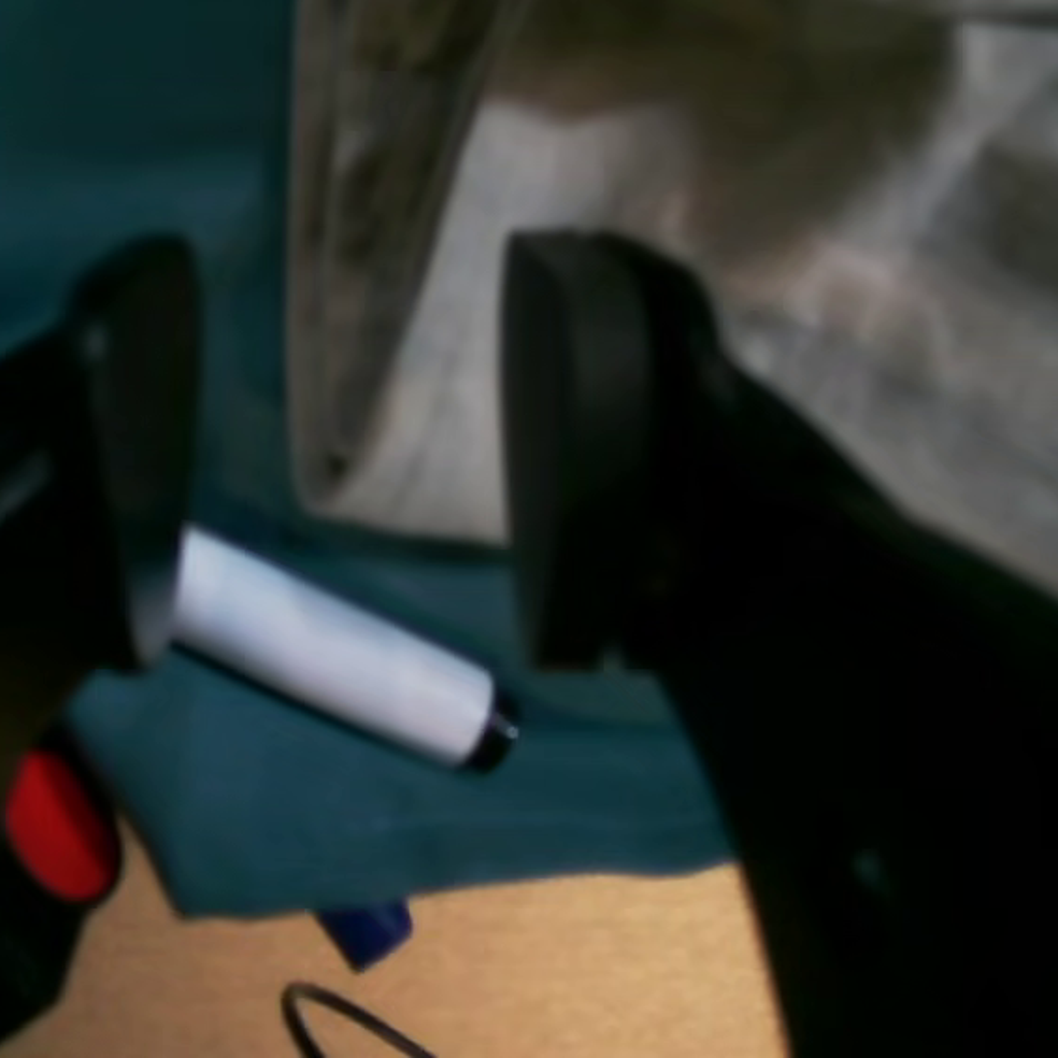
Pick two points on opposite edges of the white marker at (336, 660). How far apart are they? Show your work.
Actual span: about 1.7 cm
Endpoints: (312, 709), (363, 607)
Apparent span = sqrt((363 - 312)^2 + (709 - 607)^2) = 114 px
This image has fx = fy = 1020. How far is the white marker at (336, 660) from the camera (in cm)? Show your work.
Depth = focal length * actual span / apparent span = 1020 * 1.7 / 114 = 15.2 cm
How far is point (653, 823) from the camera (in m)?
0.165
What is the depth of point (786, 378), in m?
0.159
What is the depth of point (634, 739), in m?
0.175
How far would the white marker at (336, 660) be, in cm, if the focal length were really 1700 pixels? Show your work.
Depth = focal length * actual span / apparent span = 1700 * 1.7 / 114 = 25.4 cm
